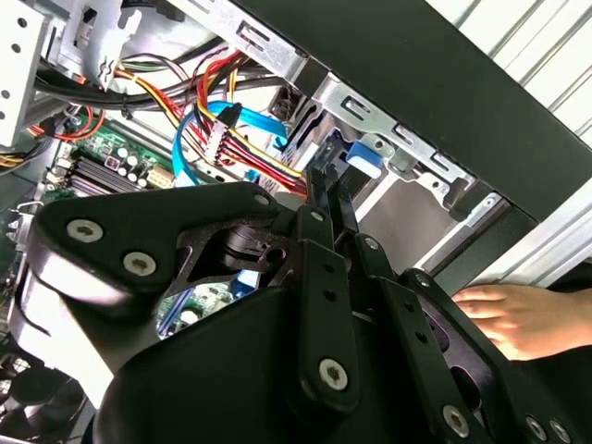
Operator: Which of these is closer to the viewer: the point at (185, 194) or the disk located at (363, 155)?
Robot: The point at (185, 194) sits closer.
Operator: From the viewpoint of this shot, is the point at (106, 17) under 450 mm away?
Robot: yes
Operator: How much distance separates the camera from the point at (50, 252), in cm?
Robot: Approximately 6.5 cm.
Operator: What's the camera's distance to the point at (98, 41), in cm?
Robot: The point at (98, 41) sits about 22.8 cm away.
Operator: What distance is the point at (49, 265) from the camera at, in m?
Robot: It's about 0.066 m away.
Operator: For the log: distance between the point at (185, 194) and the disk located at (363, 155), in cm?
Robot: Approximately 9.2 cm.
